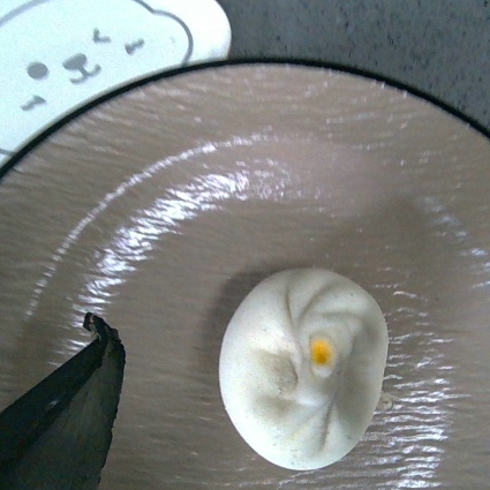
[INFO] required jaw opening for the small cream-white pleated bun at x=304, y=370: 0.047 meters
